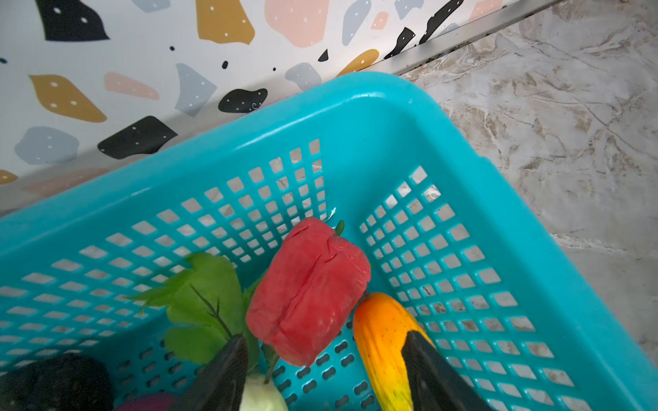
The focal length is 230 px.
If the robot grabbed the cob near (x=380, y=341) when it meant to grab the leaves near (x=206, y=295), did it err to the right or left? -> right
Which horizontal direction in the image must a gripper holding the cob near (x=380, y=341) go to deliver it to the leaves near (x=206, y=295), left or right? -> left
